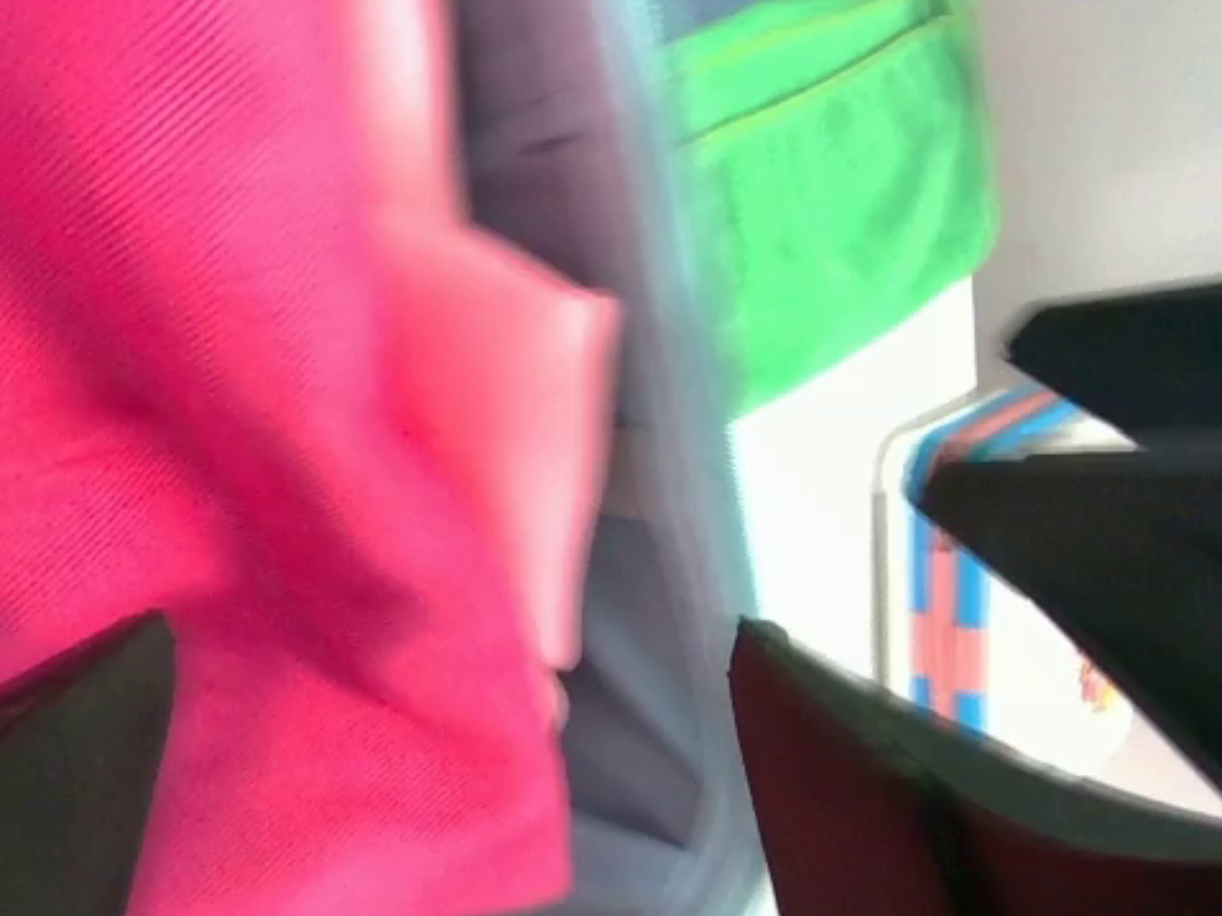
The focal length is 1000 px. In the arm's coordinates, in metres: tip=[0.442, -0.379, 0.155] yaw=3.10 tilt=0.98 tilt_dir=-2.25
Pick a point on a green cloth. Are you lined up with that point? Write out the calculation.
Green cloth: at (835, 187)
Where the gripper would land if lowered vertically: (315, 598)
Error right in the image ≈ 0.297 m
Error up in the image ≈ 0.115 m
Image right, in the arm's axes = (cos(yaw), sin(yaw)) = (cos(3.10), sin(3.10)) = (-0.999, 0.042)
Image up, in the arm's axes = (-sin(yaw), cos(yaw)) = (-0.042, -0.999)
Move = error right × image right + error up × image up = 0.297 × (-0.999, 0.042) + 0.115 × (-0.042, -0.999) = (-0.302, -0.102) m
New position = tip + move = (0.442, -0.379) + (-0.302, -0.102) = (0.140, -0.481) m
Distance to move = √((-0.302)² + (-0.102)²) = 0.319 m
Lined up (within 0.02 m)? 0.319 ≥ 0.02, so no
